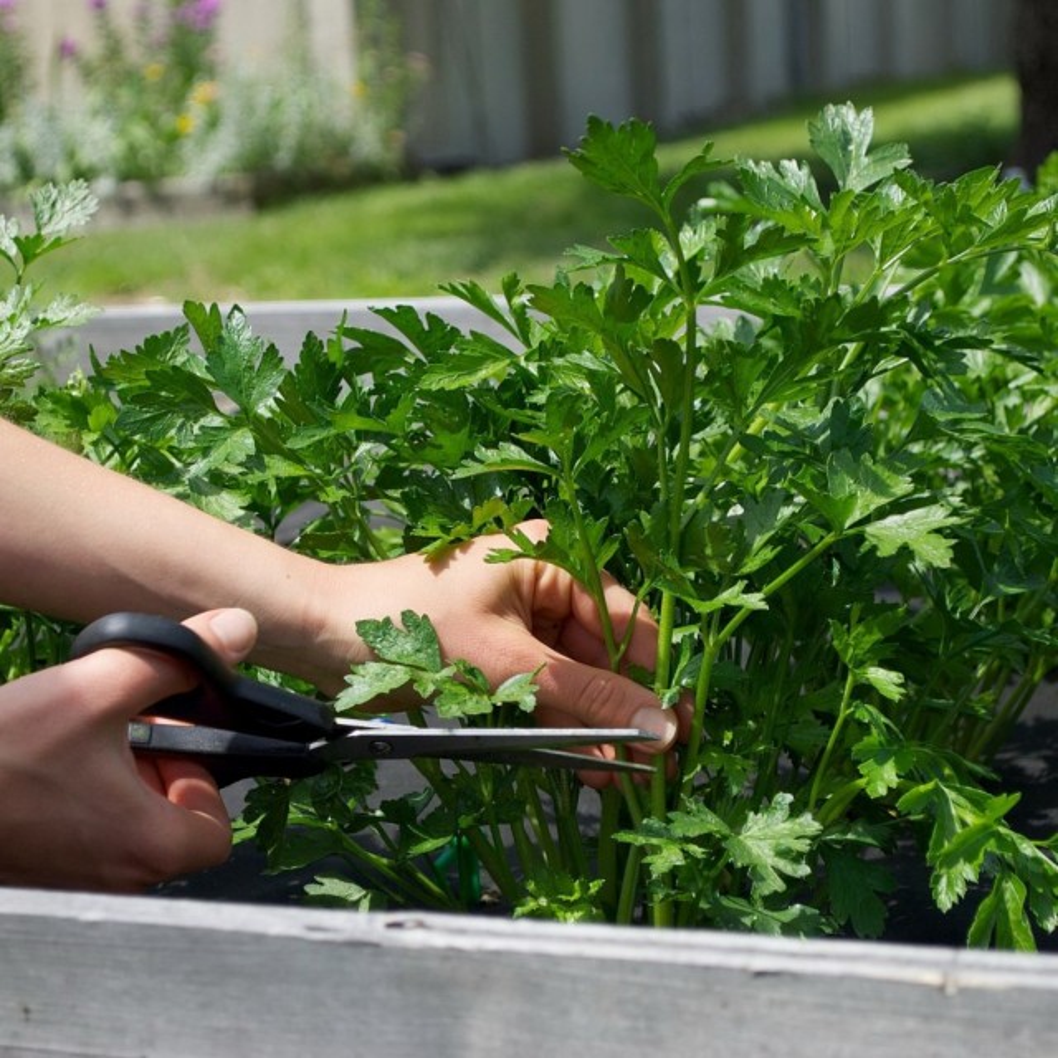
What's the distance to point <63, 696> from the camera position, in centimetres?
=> Approximately 78.1 centimetres.
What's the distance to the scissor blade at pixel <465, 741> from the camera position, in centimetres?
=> Approximately 81.6 centimetres.
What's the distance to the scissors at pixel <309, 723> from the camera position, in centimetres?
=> Approximately 82.4 centimetres.
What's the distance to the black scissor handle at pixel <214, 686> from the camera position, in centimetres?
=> Approximately 81.5 centimetres.
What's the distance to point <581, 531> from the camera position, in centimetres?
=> Approximately 79.6 centimetres.
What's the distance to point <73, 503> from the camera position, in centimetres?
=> Approximately 86.8 centimetres.
